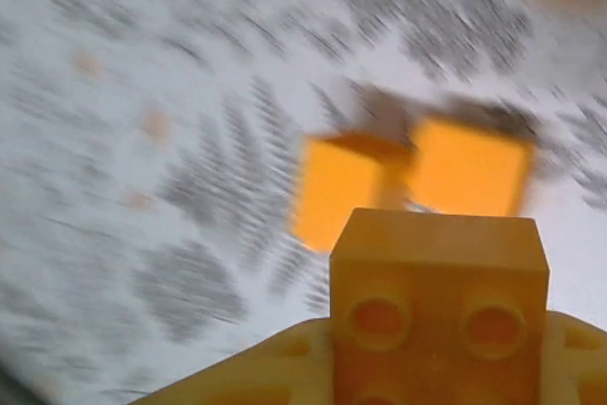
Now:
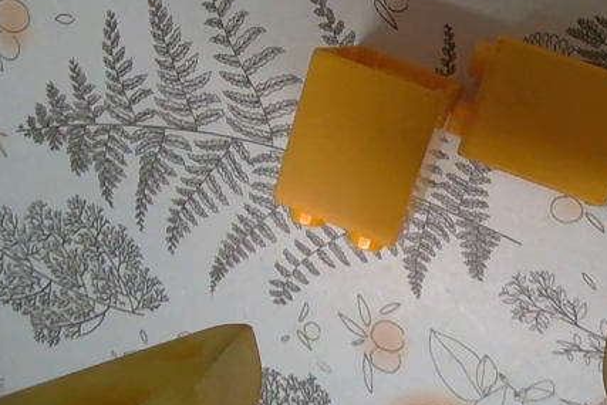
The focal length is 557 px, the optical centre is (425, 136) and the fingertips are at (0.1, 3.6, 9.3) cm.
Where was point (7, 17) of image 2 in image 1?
[151, 125]
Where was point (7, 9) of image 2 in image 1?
[152, 119]
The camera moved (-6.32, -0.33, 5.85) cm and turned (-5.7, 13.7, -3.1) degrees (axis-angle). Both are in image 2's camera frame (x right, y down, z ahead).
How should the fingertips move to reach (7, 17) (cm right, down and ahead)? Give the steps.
In image 1: (151, 125)
Lens distortion: small
Without the rotation = (151, 125) rotated by (5.7, -13.7, 3.1) degrees = (-41, 41)
Shift in x = -41 - 7 = -48 px
Pixels from centre = -41 - 425 = -466 px
Depth = (focal length * move right - pixels from centre * move ahead) / shift = (557 * (-6.32) - (-466) * 5.85) / (-48) = (-3520.24 - (-2726.1)) / (-48) = -794.14 / (-48) = 16.5 cm
Right of the camera ~ -12.6 cm
Down from the camera ~ -3.6 cm
From the fingertips = (right, down, depth) - fingertips = (-12.6, -3.6, 16.5) - (0.1, 3.6, 9.3) = (-12.7, -7.2, 7.2) cm
Would the fingertips close on that exact spot? no
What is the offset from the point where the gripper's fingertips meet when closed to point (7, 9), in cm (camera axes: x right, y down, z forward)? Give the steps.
In image 1: (152, 119)
Lens distortion: small
Without the rotation = (152, 119) rotated by (5.7, -13.7, 3.1) degrees = (-40, 34)
Shift in x = -40 - 7 = -47 px
Pixels from centre = -40 - 425 = -465 px
Depth = (focal length * move right - pixels from centre * move ahead) / shift = (557 * (-6.32) - (-465) * 5.85) / (-47) = (-3520.24 - (-2720.25)) / (-47) = -799.99 / (-47) = 17.0 cm
Right of the camera = (x - centre x) * depth / focal length = (7 - 425) * 17.0 / 557 = -12.8 cm
Down from the camera = (y - centre y) * depth / focal length = (9 - 136) * 17.0 / 557 = -3.9 cm
From the fingertips = (right, down, depth) - fingertips = (-12.8, -3.9, 17.0) - (0.1, 3.6, 9.3) = (-12.9, -7.5, 7.7) cm
Would the fingertips close on that exact spot? no
